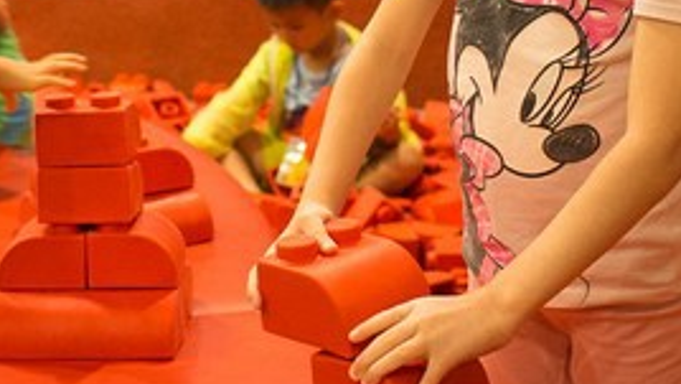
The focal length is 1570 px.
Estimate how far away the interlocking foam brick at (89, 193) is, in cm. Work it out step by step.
Edge pixels: (35, 197), (143, 193)
Real size: about 14.1 cm
Apparent size = sqrt((143 - 35)^2 + (197 - 193)^2) = 108 px
Distance = focal length * real size / apparent size = 1570 * 14.1 / 108 = 205.0 cm
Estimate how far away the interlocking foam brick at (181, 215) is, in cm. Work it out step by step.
Edge pixels: (160, 196), (209, 242)
Real size: about 10.8 cm
Apparent size = sqrt((209 - 160)^2 + (242 - 196)^2) = 67 px
Distance = focal length * real size / apparent size = 1570 * 10.8 / 67 = 253.1 cm
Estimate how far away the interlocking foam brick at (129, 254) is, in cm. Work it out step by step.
Edge pixels: (85, 249), (186, 249)
Real size: about 13.1 cm
Apparent size = 186 - 85 = 101 px
Distance = focal length * real size / apparent size = 1570 * 13.1 / 101 = 203.6 cm
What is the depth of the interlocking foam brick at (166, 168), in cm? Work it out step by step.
Edge pixels: (141, 171), (193, 171)
Real size: about 8.6 cm
Apparent size = 193 - 141 = 52 px
Distance = focal length * real size / apparent size = 1570 * 8.6 / 52 = 259.7 cm
